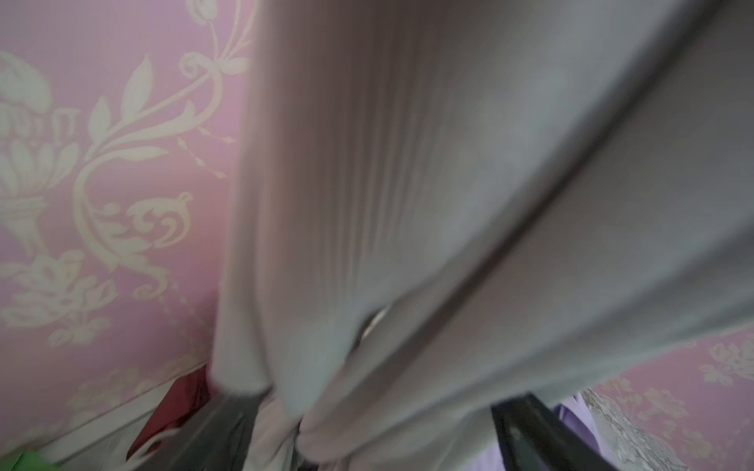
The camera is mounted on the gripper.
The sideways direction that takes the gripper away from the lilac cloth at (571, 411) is left.
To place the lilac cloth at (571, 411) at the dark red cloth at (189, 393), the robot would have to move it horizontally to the left in the image.
